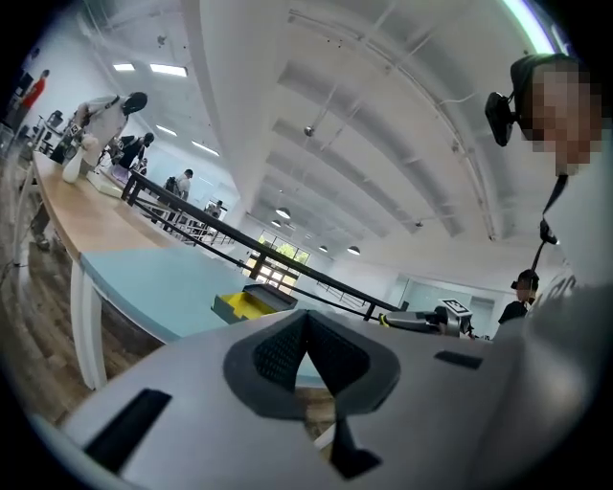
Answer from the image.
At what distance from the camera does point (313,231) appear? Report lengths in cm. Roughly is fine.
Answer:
Roughly 704 centimetres.
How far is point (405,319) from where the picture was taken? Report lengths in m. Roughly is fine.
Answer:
Around 0.23 metres.
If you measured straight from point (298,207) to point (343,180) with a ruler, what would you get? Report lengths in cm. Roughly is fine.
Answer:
Looks like 249 centimetres.
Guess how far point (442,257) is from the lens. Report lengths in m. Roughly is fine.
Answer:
I'd say 4.10 metres.
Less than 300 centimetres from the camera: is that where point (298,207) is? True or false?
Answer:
False
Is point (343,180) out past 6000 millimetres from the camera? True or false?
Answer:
False
